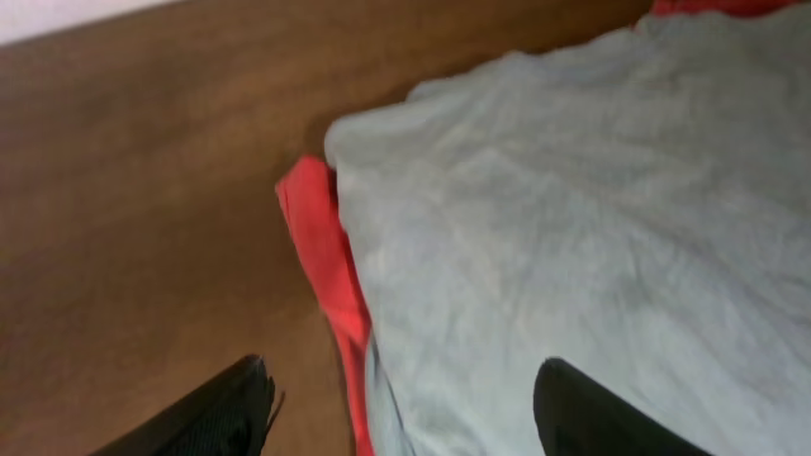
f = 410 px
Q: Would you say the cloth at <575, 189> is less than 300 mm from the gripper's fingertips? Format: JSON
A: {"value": true}
